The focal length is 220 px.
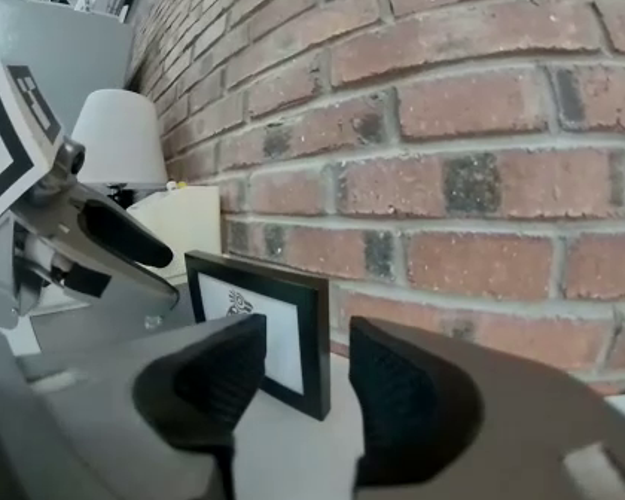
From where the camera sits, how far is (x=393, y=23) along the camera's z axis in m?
0.126

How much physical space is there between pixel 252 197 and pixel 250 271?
0.138 m

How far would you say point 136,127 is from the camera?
0.279m

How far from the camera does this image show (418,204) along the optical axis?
0.160m

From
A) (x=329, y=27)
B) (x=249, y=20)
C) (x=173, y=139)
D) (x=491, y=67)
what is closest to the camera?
(x=491, y=67)

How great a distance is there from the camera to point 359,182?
0.600ft

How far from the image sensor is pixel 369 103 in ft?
0.525

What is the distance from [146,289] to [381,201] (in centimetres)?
18.8

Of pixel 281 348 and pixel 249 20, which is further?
pixel 249 20

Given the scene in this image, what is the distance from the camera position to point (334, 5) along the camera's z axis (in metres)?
0.146

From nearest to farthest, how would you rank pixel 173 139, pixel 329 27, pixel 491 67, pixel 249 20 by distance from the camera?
pixel 491 67 → pixel 329 27 → pixel 249 20 → pixel 173 139

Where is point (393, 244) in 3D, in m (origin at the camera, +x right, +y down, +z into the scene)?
(0.066, -0.003, 0.178)

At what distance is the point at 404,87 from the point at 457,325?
0.193m

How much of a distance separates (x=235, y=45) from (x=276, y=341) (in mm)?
376

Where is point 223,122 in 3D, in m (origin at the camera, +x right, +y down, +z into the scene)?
(-0.128, -0.178, 0.273)

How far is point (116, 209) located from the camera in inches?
6.23

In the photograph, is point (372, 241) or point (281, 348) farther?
point (372, 241)

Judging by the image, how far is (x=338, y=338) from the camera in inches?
9.01

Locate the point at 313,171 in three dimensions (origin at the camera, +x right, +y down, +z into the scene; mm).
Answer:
(1, -75, 207)

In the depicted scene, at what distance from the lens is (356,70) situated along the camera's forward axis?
15.8 cm

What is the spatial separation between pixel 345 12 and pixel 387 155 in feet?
0.513

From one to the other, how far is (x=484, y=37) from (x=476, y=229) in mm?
145

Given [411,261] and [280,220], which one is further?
[280,220]
